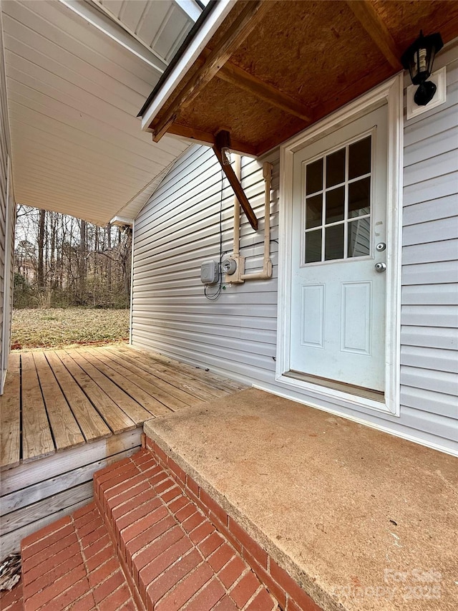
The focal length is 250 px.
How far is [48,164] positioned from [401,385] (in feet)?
14.5

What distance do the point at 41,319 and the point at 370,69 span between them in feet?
24.9

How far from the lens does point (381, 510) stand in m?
1.03

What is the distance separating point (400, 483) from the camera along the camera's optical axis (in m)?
1.19

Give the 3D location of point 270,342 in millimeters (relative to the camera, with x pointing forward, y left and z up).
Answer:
(2488, -407, -368)

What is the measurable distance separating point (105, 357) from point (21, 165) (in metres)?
2.85

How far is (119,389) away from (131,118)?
2632mm

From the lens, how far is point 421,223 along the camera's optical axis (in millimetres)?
1556

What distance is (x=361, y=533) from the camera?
93 cm

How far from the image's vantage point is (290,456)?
4.53 feet

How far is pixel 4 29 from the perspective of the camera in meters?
1.64

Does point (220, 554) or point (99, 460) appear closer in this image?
point (220, 554)

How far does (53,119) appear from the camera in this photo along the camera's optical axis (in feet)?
7.91

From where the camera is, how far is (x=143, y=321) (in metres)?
5.38

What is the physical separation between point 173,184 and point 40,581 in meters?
4.75

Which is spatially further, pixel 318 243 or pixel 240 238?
pixel 240 238

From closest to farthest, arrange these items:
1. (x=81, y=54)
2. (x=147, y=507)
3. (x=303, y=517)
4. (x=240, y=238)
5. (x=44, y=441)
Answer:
(x=303, y=517)
(x=147, y=507)
(x=44, y=441)
(x=81, y=54)
(x=240, y=238)

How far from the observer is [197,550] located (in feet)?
3.38

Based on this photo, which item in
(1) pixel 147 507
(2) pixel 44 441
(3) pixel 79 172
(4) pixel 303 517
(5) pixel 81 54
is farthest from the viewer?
(3) pixel 79 172

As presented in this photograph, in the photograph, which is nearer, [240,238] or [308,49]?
[308,49]

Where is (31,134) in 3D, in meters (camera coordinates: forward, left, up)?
(2.63, 2.06, 1.79)

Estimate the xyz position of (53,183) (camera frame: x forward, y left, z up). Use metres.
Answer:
(3.73, 2.60, 1.80)

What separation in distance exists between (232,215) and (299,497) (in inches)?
108
